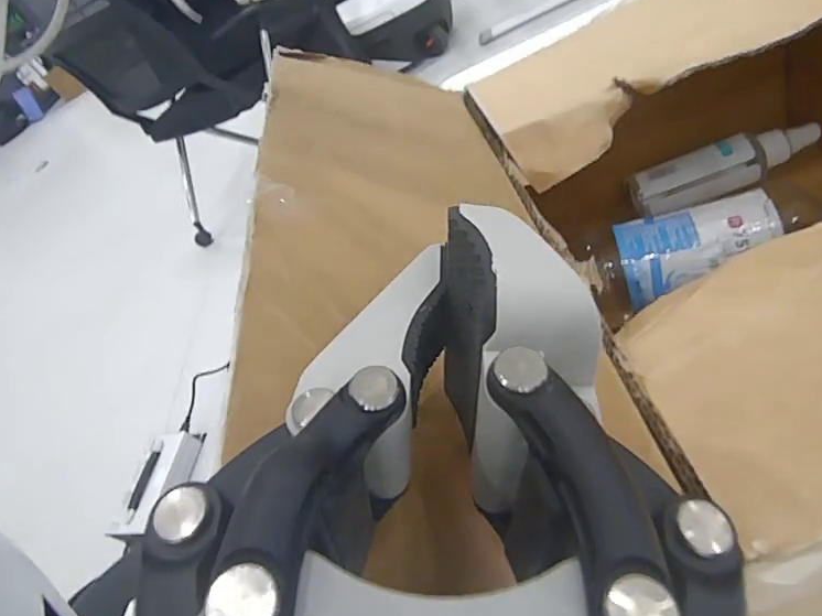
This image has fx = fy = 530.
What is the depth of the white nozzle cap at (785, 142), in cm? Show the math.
Physical span ≈ 4.2 cm
Edges: (764, 151), (820, 129)
Apparent span = √((820 − 764)² + (151 − 129)²) = 60 px
Depth = focal length × physical span / apparent span = 530 × 4.2 / 60 = 37.1 cm
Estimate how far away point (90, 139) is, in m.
3.264
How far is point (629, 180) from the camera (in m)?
0.374
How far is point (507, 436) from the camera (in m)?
0.084
